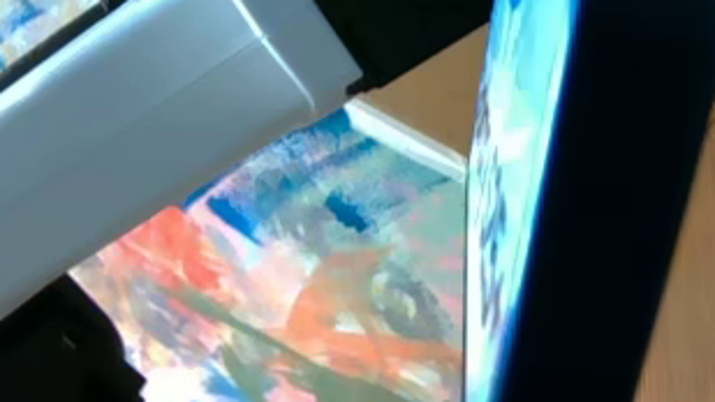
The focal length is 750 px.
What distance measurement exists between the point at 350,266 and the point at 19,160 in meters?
0.791

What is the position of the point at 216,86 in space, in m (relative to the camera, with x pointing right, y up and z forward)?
(-0.037, 0.031, 0.209)

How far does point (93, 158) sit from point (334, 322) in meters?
0.874

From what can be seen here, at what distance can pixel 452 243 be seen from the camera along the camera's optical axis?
935mm

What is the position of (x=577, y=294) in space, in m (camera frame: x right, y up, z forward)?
(0.016, -0.007, 0.053)

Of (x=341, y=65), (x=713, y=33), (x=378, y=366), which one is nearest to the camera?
(x=713, y=33)

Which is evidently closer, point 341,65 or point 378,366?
point 341,65

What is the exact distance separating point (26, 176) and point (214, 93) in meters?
0.063

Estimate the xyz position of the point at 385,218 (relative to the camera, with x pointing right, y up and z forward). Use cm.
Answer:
(3.9, -2.1, 94.3)

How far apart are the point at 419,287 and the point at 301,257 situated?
16.2 centimetres

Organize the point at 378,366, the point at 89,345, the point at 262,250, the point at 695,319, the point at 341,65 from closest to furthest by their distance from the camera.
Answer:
1. the point at 341,65
2. the point at 89,345
3. the point at 695,319
4. the point at 262,250
5. the point at 378,366

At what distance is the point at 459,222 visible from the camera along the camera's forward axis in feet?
2.987

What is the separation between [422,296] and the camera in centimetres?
100.4

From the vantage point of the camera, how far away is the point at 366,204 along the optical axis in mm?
939

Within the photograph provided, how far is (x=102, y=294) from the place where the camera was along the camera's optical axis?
1182 millimetres

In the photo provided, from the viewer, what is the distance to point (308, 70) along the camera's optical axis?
0.201 meters

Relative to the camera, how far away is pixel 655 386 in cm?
57.8

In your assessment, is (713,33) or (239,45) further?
(239,45)

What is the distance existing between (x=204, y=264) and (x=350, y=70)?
3.001ft

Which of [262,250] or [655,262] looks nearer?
[655,262]

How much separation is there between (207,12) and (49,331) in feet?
0.554

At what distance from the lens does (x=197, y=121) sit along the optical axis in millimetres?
216

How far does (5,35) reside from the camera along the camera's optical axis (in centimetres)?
94.1
